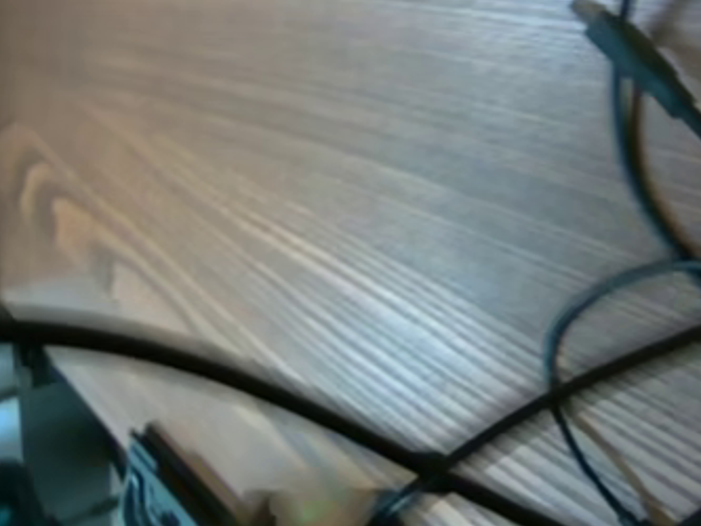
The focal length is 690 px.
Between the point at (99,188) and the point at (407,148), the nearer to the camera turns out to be the point at (407,148).
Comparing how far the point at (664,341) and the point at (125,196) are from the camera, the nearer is the point at (664,341).
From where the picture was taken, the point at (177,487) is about 0.47 m away.
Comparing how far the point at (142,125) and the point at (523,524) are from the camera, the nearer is the point at (523,524).
